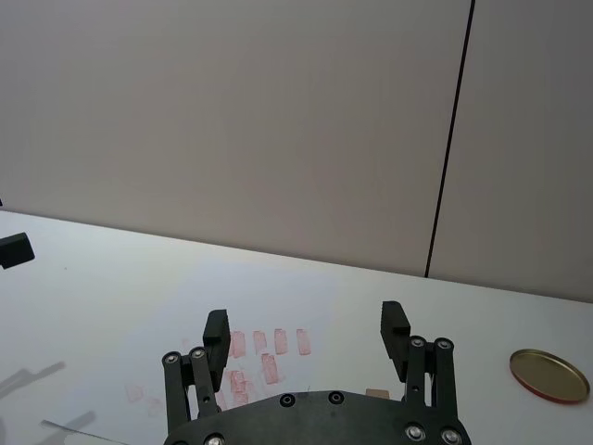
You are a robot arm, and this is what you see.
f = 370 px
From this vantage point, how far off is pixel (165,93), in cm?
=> Around 53.8 centimetres.
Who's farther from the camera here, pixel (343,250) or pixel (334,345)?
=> Pixel (343,250).
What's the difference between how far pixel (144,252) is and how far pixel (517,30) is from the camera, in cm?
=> Around 19.1 centimetres.
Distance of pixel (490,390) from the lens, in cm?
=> Around 35.3 centimetres.
